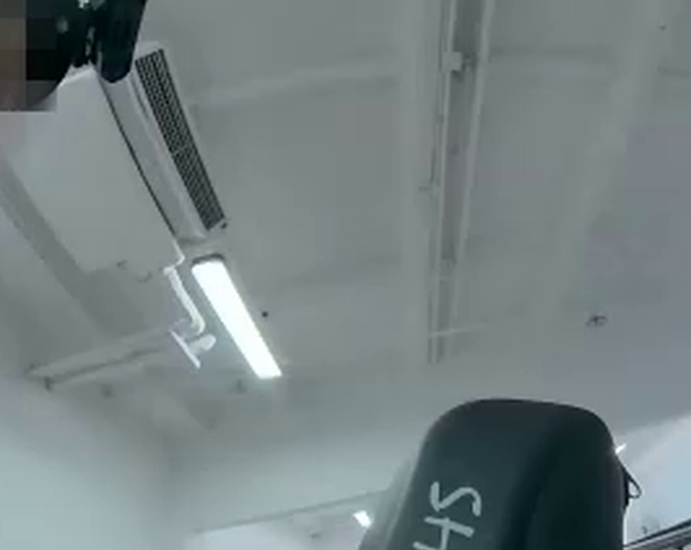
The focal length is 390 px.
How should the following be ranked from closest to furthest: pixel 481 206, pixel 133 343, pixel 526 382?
pixel 133 343
pixel 481 206
pixel 526 382

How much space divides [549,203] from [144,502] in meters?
4.509

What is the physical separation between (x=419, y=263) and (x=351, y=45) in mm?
1625

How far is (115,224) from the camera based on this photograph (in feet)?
6.487

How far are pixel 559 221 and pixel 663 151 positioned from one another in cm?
108.6

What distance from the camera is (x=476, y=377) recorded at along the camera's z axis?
3.923 m

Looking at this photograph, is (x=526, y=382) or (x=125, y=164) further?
(x=526, y=382)

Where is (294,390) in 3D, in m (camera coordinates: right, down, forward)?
(-0.572, 1.197, 4.159)

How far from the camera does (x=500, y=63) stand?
7.736 ft

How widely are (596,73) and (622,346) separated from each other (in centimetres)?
308.2

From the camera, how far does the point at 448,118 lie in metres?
2.458

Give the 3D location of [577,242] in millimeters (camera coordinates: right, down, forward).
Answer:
(2108, -413, 3332)

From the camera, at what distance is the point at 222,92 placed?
7.644 feet

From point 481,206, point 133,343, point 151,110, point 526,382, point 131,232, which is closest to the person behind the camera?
point 151,110

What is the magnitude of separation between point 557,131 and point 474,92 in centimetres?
83.5

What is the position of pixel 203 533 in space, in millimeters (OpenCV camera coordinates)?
(-1610, 2491, 3505)

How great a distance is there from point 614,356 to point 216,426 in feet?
14.975

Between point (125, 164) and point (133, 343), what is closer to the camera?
point (125, 164)

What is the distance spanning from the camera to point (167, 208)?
6.613 ft

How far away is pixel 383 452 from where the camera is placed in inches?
143.58

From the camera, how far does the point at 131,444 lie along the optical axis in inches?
134.97

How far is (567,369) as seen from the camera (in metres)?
3.793
